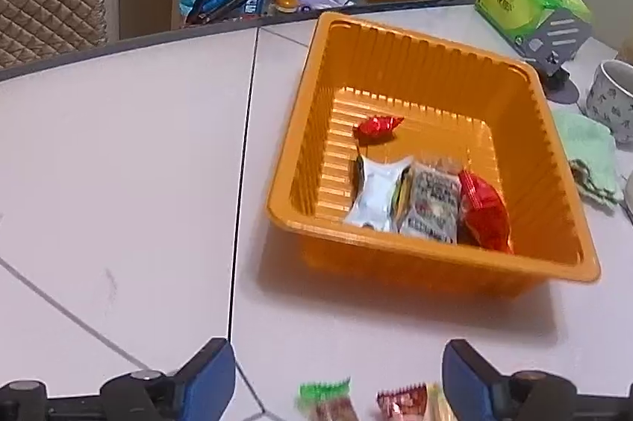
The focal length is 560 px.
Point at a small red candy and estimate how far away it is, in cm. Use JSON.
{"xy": [379, 127], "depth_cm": 46.6}
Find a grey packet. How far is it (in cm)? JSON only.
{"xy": [430, 208], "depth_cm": 40.3}
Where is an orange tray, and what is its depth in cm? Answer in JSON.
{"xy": [310, 100], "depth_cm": 39.7}
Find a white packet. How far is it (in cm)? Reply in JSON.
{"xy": [377, 194], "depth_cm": 40.0}
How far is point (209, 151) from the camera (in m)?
0.43
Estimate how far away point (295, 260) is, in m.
0.38
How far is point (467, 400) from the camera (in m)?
0.12
